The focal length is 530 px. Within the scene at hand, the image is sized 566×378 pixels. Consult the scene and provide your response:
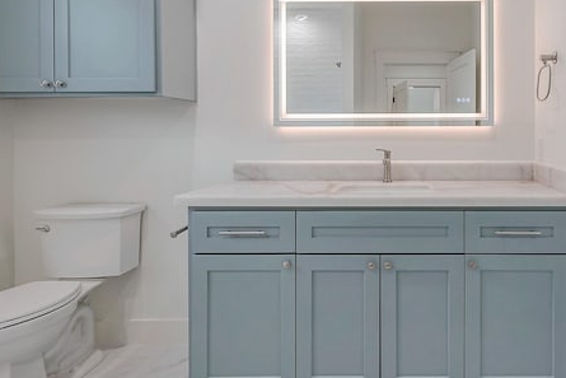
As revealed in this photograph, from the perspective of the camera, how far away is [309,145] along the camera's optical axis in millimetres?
2771

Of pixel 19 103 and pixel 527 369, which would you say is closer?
pixel 527 369

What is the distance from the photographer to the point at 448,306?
209 cm

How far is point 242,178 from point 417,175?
0.90 meters

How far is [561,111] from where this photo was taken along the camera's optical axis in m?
2.22

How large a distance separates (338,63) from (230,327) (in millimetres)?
1415

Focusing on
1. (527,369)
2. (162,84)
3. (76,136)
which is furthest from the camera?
(76,136)

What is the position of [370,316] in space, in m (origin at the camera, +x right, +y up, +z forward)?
(0.35, -0.50, 2.12)

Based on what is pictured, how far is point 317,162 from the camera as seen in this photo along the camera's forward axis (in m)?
2.75

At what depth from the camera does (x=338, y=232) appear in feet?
6.95

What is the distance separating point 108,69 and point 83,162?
2.08 ft

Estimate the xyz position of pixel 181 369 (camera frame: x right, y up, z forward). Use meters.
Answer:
(-0.48, -0.86, 2.64)

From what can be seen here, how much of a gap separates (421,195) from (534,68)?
109 centimetres

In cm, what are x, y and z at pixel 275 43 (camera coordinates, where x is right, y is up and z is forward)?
(-4, 75, 273)

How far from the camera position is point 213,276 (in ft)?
7.13

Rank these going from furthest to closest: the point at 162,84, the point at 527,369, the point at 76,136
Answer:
the point at 76,136 → the point at 162,84 → the point at 527,369

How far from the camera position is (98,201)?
2.89m

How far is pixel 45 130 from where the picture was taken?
2.89 metres

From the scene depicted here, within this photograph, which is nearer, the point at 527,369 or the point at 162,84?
the point at 527,369

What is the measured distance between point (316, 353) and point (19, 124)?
6.42ft

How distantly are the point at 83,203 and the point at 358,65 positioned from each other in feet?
5.27

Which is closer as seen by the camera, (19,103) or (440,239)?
(440,239)

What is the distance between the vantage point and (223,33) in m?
2.75
